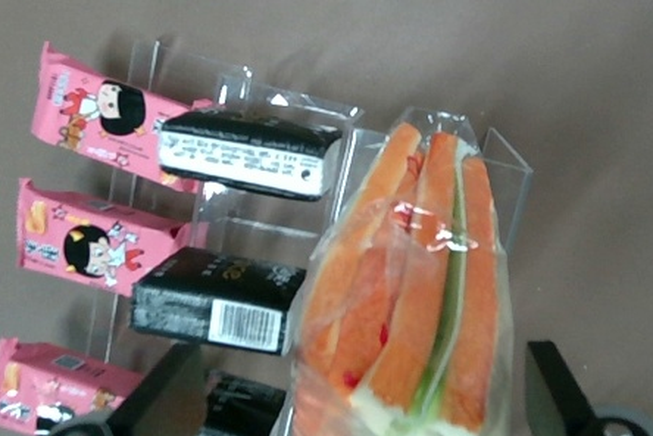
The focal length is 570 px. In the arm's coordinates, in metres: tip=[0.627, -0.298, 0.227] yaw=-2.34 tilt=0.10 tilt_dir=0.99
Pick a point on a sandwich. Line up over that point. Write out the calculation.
Sandwich: pixel (406, 302)
Going straight down, the gripper lands at: (369, 348)
Gap right in the image ≈ 0.011 m
Gap up in the image ≈ 0.015 m
Image right, in the arm's axes = (cos(yaw), sin(yaw)) = (cos(-2.34), sin(-2.34)) = (-0.696, -0.718)
Image up, in the arm's axes = (-sin(yaw), cos(yaw)) = (0.718, -0.696)
Move = gap right × image right + gap up × image up = 0.011 × (-0.696, -0.718) + 0.015 × (0.718, -0.696) = (0.003, -0.018) m
New position = tip + move = (0.627, -0.298) + (0.003, -0.018) = (0.630, -0.316) m
Length of the move = √(0.003² + (-0.018)²) = 0.018 m
Lined up to begin with (within 0.02 m)? 0.018 < 0.02, so yes
